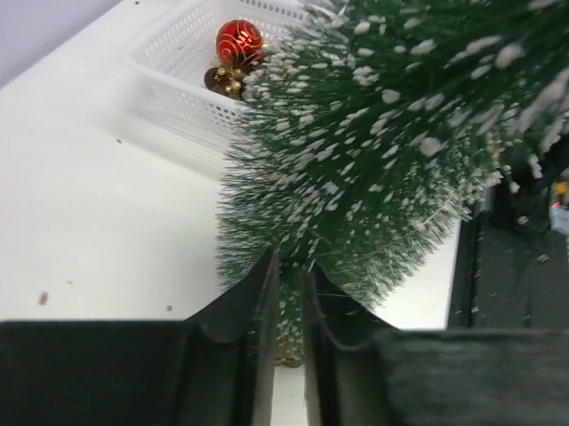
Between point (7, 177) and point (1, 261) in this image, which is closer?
point (1, 261)

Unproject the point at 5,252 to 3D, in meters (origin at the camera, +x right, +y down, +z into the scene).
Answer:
(-0.314, 0.045, 0.404)

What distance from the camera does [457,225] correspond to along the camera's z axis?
0.479 m

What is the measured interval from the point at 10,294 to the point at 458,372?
468 mm

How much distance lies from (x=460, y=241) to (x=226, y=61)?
430mm

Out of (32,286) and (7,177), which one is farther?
(7,177)

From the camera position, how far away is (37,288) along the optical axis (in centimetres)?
38.6

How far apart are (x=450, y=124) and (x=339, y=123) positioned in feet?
0.114

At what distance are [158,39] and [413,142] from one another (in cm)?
49.6

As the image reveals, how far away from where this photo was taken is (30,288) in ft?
1.263

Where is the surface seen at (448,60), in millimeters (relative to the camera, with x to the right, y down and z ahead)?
(45, -41, 98)

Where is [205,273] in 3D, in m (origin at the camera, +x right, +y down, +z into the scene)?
(-0.090, 0.068, 0.411)

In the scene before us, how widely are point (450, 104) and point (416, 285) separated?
1.177 ft

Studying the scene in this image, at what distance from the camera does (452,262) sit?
1.464ft

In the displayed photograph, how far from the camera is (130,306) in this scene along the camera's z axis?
1.256 ft

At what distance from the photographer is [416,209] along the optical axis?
0.131 m

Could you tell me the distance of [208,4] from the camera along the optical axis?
58.5 cm

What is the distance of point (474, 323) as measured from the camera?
15.73 inches

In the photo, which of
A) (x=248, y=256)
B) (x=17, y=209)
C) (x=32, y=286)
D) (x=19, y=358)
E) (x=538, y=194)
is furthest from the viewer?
(x=538, y=194)

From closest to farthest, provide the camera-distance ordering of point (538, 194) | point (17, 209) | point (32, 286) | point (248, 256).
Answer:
point (248, 256) → point (32, 286) → point (17, 209) → point (538, 194)

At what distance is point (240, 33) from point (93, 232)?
14.40 inches

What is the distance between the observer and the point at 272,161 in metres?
0.144

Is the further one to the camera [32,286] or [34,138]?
[34,138]
